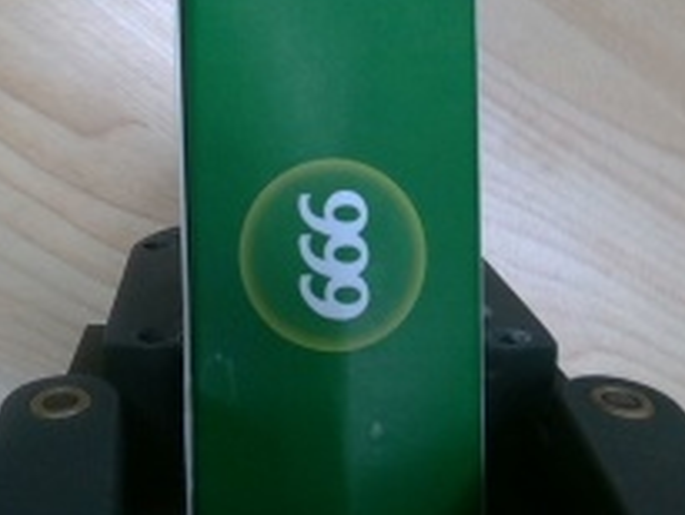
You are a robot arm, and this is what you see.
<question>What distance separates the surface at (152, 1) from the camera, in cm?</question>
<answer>The surface at (152, 1) sits about 20.3 cm away.</answer>
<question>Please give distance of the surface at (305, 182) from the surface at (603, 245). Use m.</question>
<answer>It comes to 0.177 m.</answer>
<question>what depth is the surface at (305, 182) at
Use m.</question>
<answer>Roughly 0.070 m.</answer>
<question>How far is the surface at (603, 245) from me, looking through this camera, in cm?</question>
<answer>The camera is 22.8 cm from the surface at (603, 245).</answer>
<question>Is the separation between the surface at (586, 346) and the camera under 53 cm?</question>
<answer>Yes.</answer>
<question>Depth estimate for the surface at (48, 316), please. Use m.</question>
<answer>About 0.201 m from the camera.</answer>
